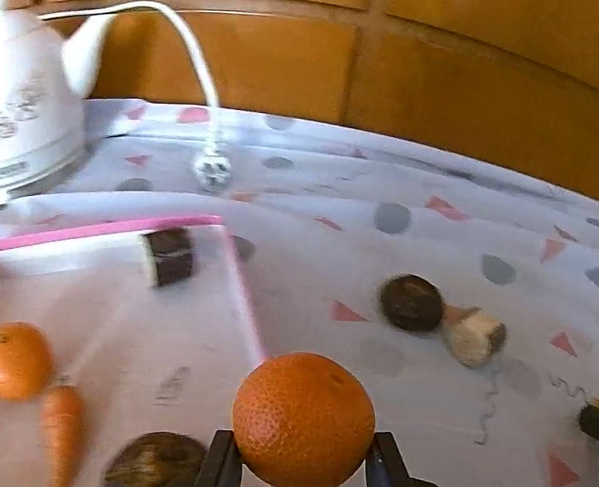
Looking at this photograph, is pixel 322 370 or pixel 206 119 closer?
pixel 322 370

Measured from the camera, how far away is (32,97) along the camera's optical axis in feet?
1.013

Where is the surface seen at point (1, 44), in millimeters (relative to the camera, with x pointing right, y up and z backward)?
(-248, 184, -284)

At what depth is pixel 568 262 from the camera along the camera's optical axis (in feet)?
1.202

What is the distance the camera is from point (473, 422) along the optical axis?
0.715 feet

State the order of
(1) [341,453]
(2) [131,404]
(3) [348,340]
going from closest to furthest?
(1) [341,453], (2) [131,404], (3) [348,340]

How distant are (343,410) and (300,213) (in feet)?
0.826

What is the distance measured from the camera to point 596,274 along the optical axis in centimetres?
37.0

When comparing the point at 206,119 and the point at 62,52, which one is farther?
the point at 206,119

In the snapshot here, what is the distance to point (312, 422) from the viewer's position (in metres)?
0.095

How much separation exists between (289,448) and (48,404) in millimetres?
136

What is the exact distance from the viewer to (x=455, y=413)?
222 millimetres

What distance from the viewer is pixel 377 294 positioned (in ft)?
0.959

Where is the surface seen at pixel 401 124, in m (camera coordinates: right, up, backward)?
(0.114, 0.138, -0.481)

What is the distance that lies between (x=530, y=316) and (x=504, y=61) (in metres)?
0.292

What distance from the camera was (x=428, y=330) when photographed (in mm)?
268

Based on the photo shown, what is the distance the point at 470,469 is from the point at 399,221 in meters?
0.211

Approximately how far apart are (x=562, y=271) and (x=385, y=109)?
25.3cm

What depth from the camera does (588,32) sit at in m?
0.385

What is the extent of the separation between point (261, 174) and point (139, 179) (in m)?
0.113

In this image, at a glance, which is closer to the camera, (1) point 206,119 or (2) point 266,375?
(2) point 266,375

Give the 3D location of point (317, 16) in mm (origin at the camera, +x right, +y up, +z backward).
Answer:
(19, 243, -422)

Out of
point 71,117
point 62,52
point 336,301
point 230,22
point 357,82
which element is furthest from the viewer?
point 357,82
